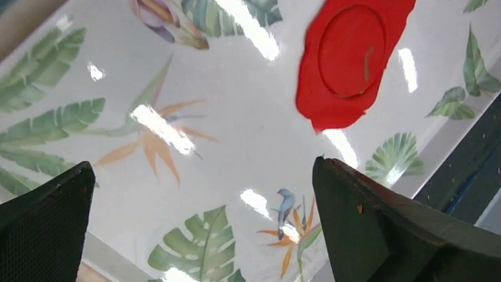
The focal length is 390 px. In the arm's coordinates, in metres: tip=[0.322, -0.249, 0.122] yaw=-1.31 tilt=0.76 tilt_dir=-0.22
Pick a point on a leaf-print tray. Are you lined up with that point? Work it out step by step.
Leaf-print tray: at (145, 86)
Going straight down, the gripper lands at: (142, 118)
Offset right in the image ≈ 0.003 m
Offset up in the image ≈ 0.019 m
Image right, in the arm's axes = (cos(yaw), sin(yaw)) = (cos(-1.31), sin(-1.31)) = (0.258, -0.966)
Image up, in the arm's axes = (-sin(yaw), cos(yaw)) = (0.966, 0.258)
Move = offset right × image right + offset up × image up = 0.003 × (0.258, -0.966) + 0.019 × (0.966, 0.258) = (0.019, 0.002) m
Target = tip + move = (0.322, -0.249) + (0.019, 0.002) = (0.341, -0.247) m
Distance to move = √(0.019² + 0.002²) = 0.019 m
Lined up (within 0.02 m)? 0.019 < 0.02, so yes
